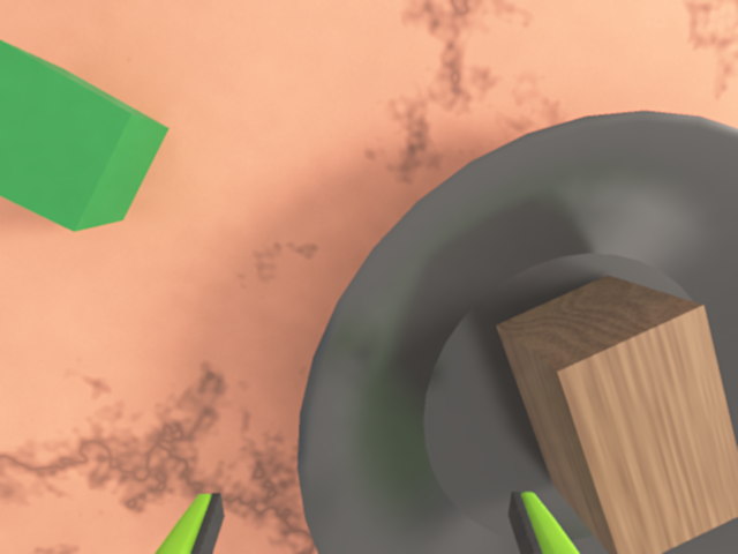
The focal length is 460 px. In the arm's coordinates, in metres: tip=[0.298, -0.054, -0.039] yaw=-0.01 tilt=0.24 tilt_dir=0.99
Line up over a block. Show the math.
Block: at (629, 412)
Where the gripper would land: (356, 451)
Offset right in the picture ≈ 0.066 m
Offset up in the picture ≈ 0.021 m
Picture right, in the arm's axes = (cos(yaw), sin(yaw)) = (cos(-0.01), sin(-0.01)) = (1.000, -0.010)
Picture up, in the arm's axes = (-sin(yaw), cos(yaw)) = (0.010, 1.000)
Move = offset right × picture right + offset up × picture up = 0.066 × (1.000, -0.010) + 0.021 × (0.010, 1.000) = (0.066, 0.020) m
New position = tip + move = (0.298, -0.054) + (0.066, 0.020) = (0.364, -0.034) m
Distance to move = √(0.066² + 0.020²) = 0.069 m
Lined up already (within 0.02 m)? 0.069 ≥ 0.02, so no
